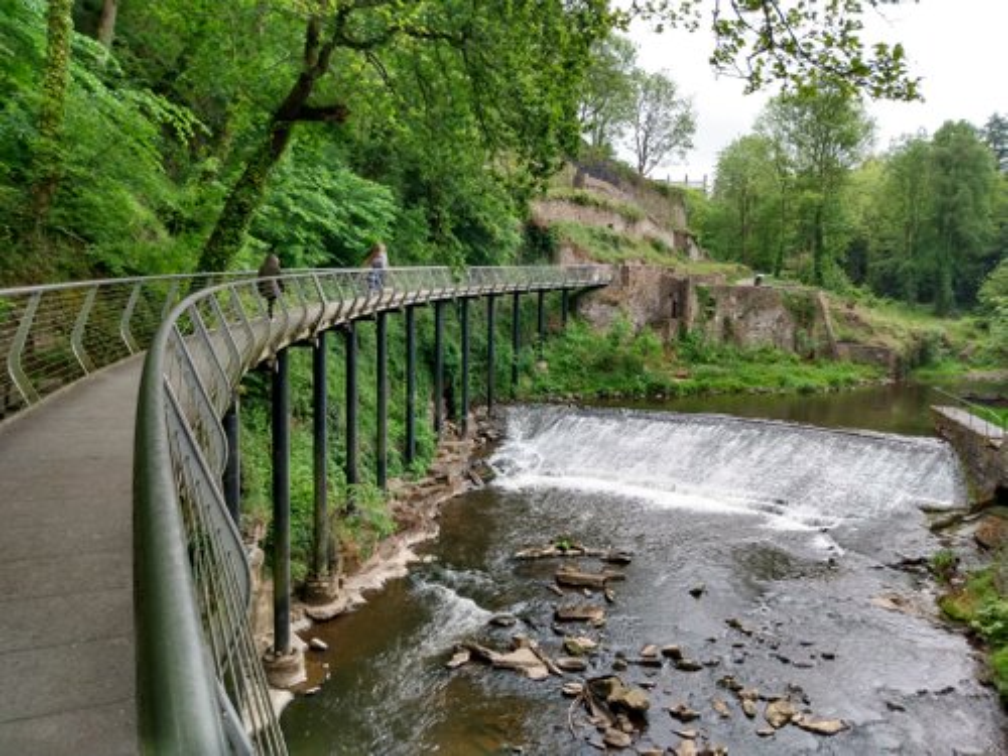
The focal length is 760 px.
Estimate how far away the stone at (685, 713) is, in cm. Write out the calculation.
Edge pixels: (670, 707), (696, 719)
Real size ≈ 35.1 cm
Apparent size = √((696 - 670)² + (719 - 707)²) = 29 px
Distance = focal length × real size / apparent size = 760 × 35.1 / 29 = 919.9 cm
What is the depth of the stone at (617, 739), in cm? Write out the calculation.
Edge pixels: (602, 738), (632, 738)
Real size ≈ 34.7 cm
Apparent size = 632 - 602 = 30 px
Distance = focal length × real size / apparent size = 760 × 34.7 / 30 = 879.1 cm
